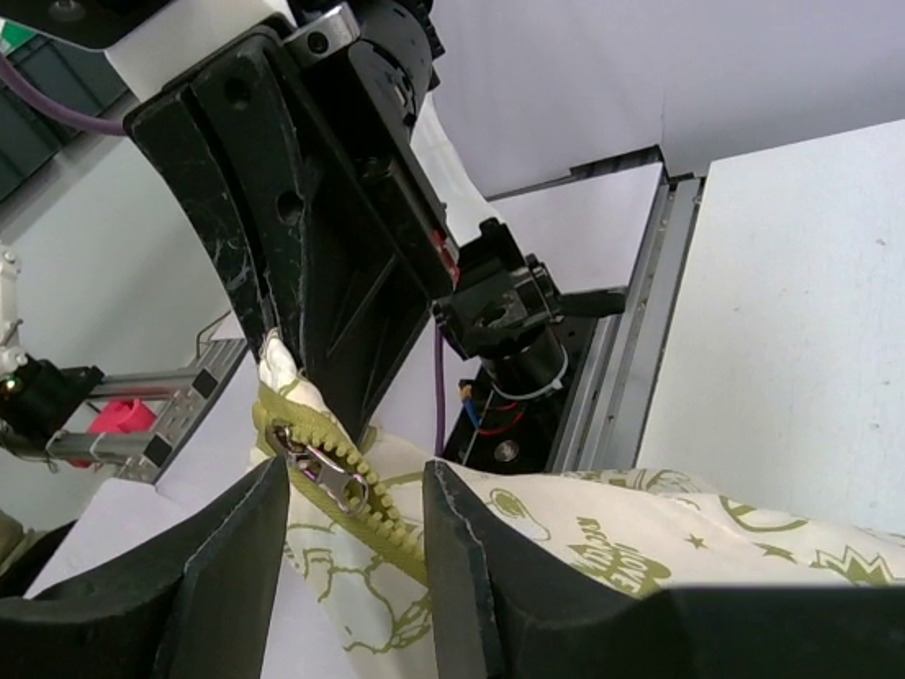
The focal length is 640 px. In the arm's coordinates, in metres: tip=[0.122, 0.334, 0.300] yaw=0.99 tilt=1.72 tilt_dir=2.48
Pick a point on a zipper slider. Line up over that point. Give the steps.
Zipper slider: at (346, 486)
Where the gripper would land: (390, 518)
Error right in the picture ≈ -0.008 m
Error up in the picture ≈ 0.007 m
Picture right, in the arm's axes = (cos(yaw), sin(yaw)) = (cos(0.99), sin(0.99)) = (0.549, 0.836)
Picture up, in the arm's axes = (-sin(yaw), cos(yaw)) = (-0.836, 0.549)
Move = error right * picture right + error up * picture up = -0.008 * (0.549, 0.836) + 0.007 * (-0.836, 0.549) = (-0.010, -0.003) m
New position = tip + move = (0.122, 0.334) + (-0.010, -0.003) = (0.112, 0.331) m
Distance to move = sqrt((-0.010)^2 + (-0.003)^2) = 0.010 m
Lined up already (within 0.02 m)? 0.010 < 0.02, so yes
